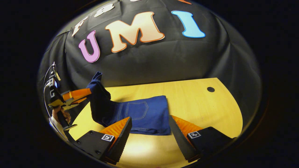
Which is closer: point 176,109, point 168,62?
Point 176,109.

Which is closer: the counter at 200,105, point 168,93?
The counter at 200,105.

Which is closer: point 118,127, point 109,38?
Point 118,127.

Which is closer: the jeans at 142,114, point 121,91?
The jeans at 142,114.

